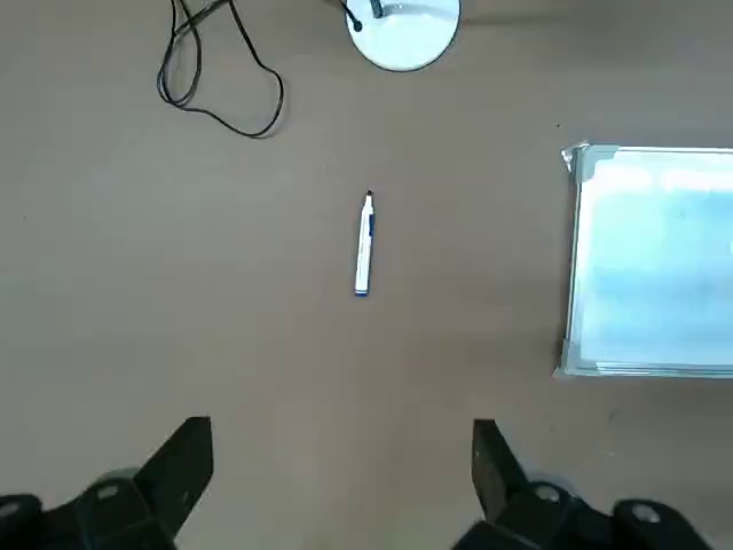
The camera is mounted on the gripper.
Input: How far does the camera sit from point (x=139, y=500)? Roughly is fine. Say it as you would aloud.
Output: Nine centimetres
Input: Distance from point (x=253, y=86) to point (x=558, y=413)? Roughly is fine. Say it as you would aloud.
Output: Fifty-nine centimetres
Input: Estimate how far from the lens point (x=156, y=397) is. Roughly is fine. Say it as you would aloud.
Output: Sixty-two centimetres
Input: Guess how far point (x=679, y=241) is from the lens. Roughly is fine. Say it as you would aloud.
Output: Fifty-six centimetres
Input: Tell me the distance from the viewpoint to point (x=558, y=413). Roughly is fine. Say it as you would aloud.
Output: Sixty centimetres
